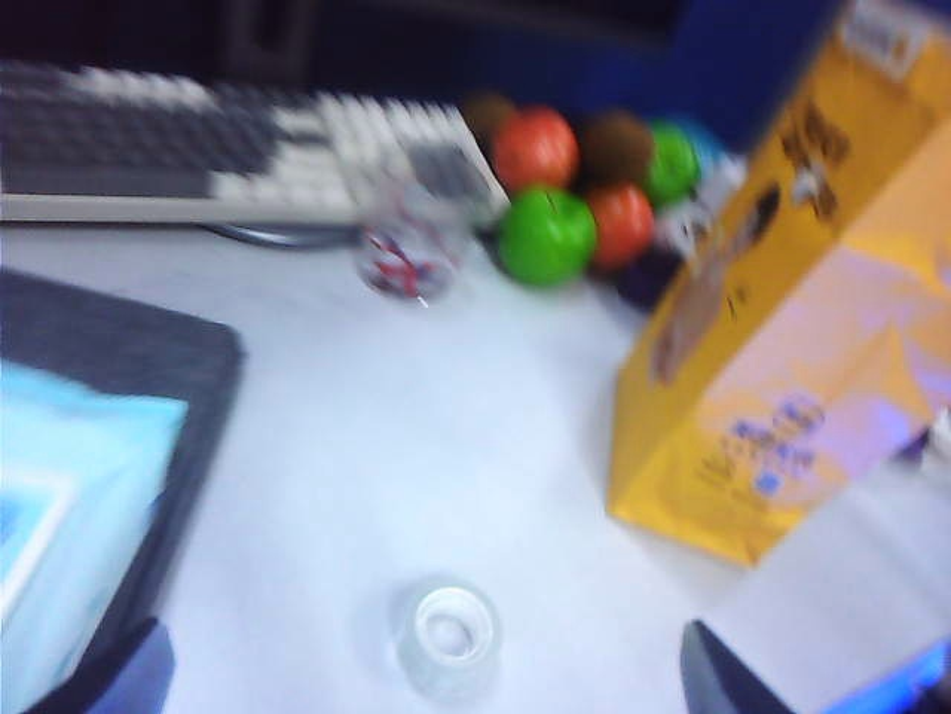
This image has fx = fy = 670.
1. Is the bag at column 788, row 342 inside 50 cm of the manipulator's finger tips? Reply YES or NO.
YES.
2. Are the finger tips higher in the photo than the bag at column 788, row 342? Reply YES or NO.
NO.
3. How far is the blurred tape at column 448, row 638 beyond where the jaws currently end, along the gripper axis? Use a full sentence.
Projected onto the approach axis, the distance from the fingertips to the blurred tape at column 448, row 638 comes to 15.0 cm.
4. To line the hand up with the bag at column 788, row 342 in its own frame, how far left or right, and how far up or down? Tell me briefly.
It's 14.4 cm right and 6.4 cm down.
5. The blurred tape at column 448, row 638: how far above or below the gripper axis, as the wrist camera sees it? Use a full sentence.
In the eye-in-hand camera, the up/down gap between the gripper's aim and the blurred tape at column 448, row 638 is 19.1 cm down.
